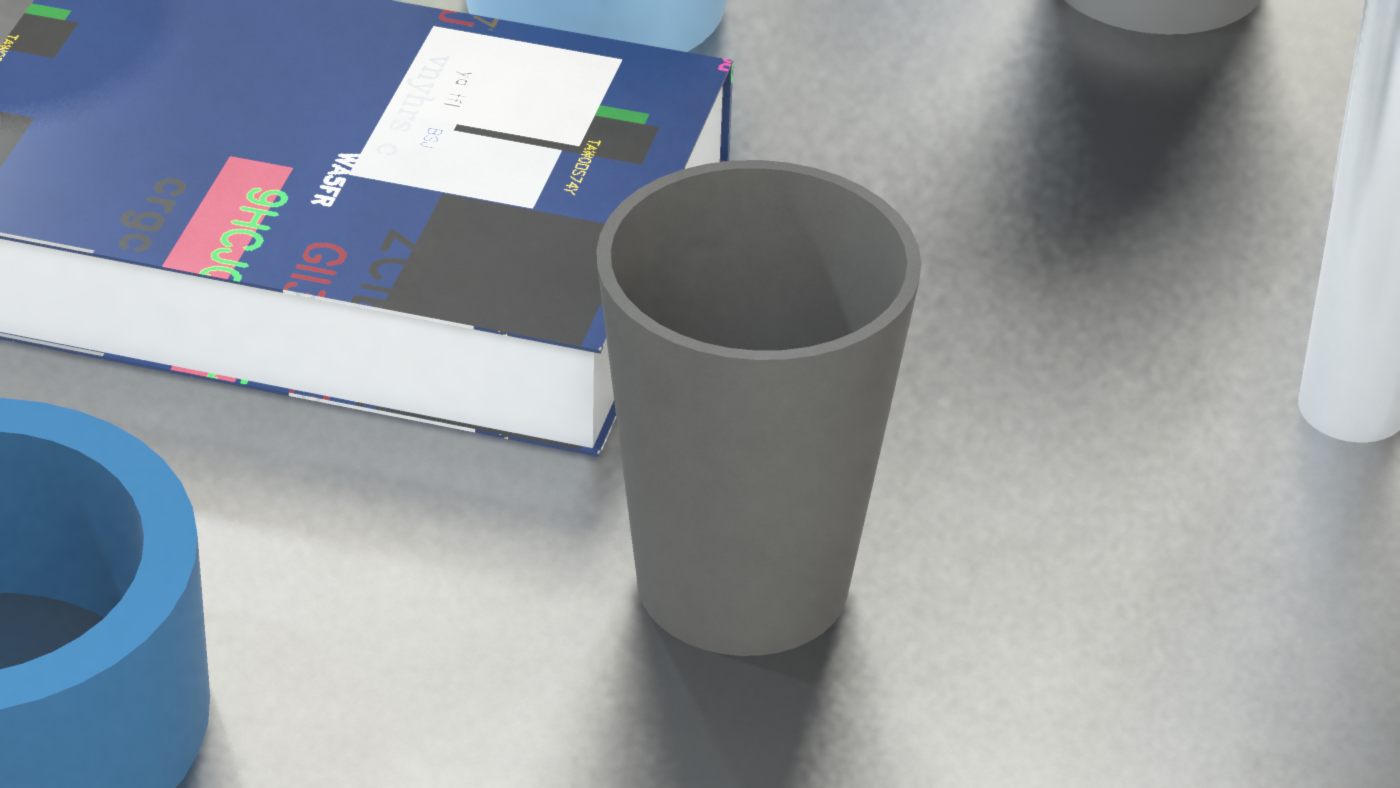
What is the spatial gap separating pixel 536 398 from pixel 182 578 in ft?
0.42

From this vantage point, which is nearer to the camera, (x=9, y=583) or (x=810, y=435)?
(x=810, y=435)

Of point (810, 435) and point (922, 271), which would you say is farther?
point (922, 271)

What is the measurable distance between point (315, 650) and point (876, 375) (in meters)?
0.14

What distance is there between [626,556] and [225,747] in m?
0.11

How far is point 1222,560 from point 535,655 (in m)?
0.16

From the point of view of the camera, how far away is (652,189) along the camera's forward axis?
31.46 inches

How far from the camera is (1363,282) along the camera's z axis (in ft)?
2.81

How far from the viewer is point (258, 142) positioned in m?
0.91

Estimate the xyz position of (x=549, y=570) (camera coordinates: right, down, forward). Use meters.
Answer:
(-0.034, 0.040, 0.844)

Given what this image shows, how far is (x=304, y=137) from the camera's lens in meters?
0.91

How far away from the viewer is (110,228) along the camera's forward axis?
2.897 ft

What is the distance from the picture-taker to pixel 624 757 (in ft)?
2.62

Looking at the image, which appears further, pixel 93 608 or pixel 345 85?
pixel 345 85

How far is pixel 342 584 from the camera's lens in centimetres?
83.8

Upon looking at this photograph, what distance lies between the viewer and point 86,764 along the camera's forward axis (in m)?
0.76

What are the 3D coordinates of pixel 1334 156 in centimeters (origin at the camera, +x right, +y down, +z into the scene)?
(16.7, -6.3, 97.5)

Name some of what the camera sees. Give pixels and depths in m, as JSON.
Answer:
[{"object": "cup", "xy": [751, 425], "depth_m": 0.770}]
